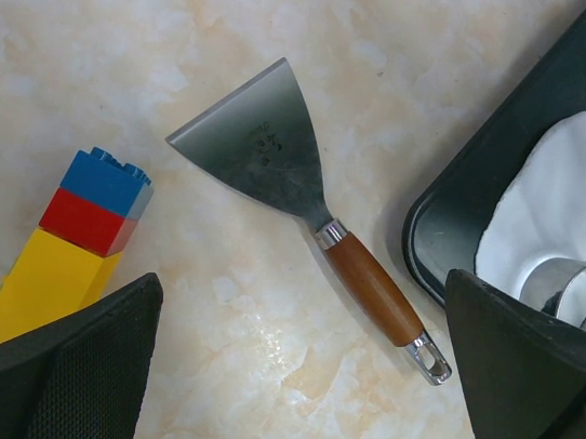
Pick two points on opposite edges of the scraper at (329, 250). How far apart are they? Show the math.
True size ≈ 18.5 cm
Opposite edges: (225, 98), (395, 345)
Size in the image = √((395 - 225)² + (345 - 98)²) = 300 px
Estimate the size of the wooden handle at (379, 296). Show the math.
True size ≈ 7.6 cm
Opposite edges: (338, 242), (413, 340)
Size in the image = √((413 - 338)² + (340 - 242)²) = 123 px
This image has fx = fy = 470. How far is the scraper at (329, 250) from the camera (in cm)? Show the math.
Distance from the camera = focal length · true size / size in the image = 470 · 18.5 / 300 = 29.0 cm
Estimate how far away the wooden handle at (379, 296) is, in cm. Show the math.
Distance from the camera = focal length · true size / size in the image = 470 · 7.6 / 123 = 29.0 cm
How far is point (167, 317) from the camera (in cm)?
27.7
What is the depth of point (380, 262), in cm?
31.0
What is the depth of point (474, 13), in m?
0.33
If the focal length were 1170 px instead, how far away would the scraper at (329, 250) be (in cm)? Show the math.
Distance from the camera = focal length · true size / size in the image = 1170 · 18.5 / 300 = 72.2 cm
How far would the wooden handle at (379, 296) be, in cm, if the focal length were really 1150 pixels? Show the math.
Distance from the camera = focal length · true size / size in the image = 1150 · 7.6 / 123 = 71.1 cm
